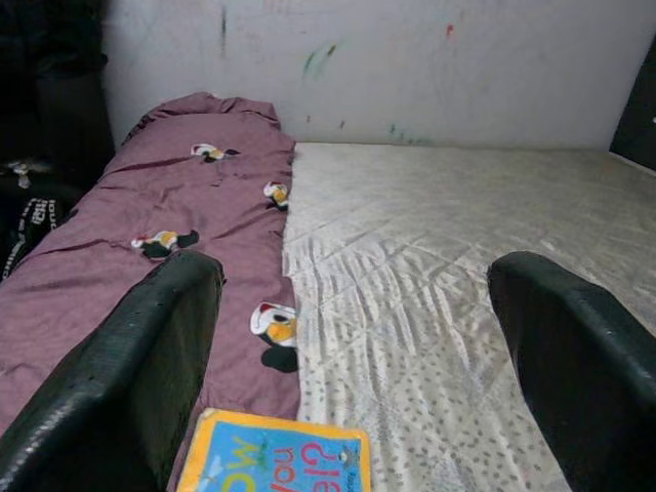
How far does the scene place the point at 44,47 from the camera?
93.1 cm

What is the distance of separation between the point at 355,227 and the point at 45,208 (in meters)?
0.785

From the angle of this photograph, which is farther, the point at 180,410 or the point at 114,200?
the point at 114,200

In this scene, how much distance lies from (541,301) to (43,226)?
1.221 m

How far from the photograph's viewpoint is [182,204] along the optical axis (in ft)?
2.923

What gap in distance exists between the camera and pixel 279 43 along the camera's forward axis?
50.49 inches

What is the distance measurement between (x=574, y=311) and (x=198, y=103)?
1363 mm

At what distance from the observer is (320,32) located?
1278 mm

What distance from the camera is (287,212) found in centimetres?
94.0

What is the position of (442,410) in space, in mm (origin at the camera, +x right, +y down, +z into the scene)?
(142, 211, 511)

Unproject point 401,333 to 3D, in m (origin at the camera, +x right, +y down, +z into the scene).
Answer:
(0.110, 0.140, 0.623)

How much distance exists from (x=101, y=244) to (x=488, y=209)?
0.857m

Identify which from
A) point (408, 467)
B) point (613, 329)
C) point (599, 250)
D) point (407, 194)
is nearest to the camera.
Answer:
point (613, 329)

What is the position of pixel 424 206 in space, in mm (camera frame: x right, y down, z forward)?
(236, -82, 1009)

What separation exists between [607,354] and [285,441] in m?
0.435

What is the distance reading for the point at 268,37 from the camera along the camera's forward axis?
127.2cm

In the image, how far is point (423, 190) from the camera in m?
1.098

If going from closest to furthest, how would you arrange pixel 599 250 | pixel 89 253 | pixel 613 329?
pixel 613 329, pixel 89 253, pixel 599 250

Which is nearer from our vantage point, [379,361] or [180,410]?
[180,410]

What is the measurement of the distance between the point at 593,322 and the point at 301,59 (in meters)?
1.378

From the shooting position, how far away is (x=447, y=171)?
1233 mm

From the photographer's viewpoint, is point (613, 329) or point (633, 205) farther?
point (633, 205)

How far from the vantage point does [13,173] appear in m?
1.054
